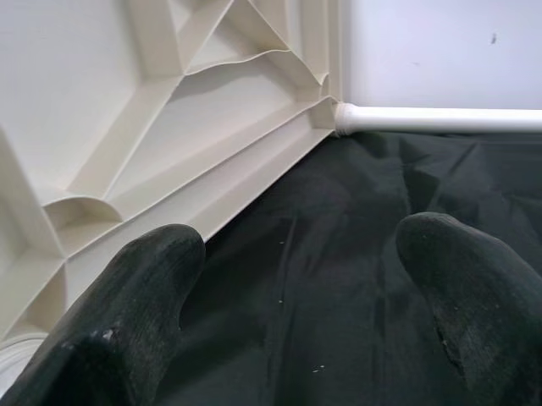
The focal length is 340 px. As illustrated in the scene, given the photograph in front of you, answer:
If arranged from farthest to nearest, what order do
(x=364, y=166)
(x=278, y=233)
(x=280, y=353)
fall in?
(x=364, y=166), (x=278, y=233), (x=280, y=353)

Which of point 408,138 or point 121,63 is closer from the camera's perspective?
point 121,63

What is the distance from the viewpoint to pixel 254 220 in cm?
31.1

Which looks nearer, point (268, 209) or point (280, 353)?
point (280, 353)

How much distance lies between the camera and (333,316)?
0.634 ft

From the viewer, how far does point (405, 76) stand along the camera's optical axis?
0.514 metres

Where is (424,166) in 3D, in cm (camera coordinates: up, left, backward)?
(3.8, -17.8, -39.7)

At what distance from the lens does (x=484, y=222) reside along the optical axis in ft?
0.870

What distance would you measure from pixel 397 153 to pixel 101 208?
366 mm

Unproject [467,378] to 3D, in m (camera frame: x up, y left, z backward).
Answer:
(-0.037, -0.040, -0.070)

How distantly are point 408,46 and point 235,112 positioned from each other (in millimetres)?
309

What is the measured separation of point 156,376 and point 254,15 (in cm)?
30.6

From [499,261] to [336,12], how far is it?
50.8cm

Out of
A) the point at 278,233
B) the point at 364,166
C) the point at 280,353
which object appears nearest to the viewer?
the point at 280,353

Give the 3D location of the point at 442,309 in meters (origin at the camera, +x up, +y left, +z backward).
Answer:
(-0.026, -0.040, -0.080)

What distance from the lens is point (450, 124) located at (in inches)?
20.66

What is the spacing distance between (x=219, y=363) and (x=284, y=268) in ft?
0.274

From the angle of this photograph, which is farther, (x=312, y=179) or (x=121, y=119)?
(x=312, y=179)

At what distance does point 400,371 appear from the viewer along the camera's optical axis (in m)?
0.156

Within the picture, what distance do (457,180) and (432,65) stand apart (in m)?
0.239

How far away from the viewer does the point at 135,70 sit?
0.234 metres

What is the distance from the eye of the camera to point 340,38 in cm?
50.2

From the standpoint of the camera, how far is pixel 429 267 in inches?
3.40
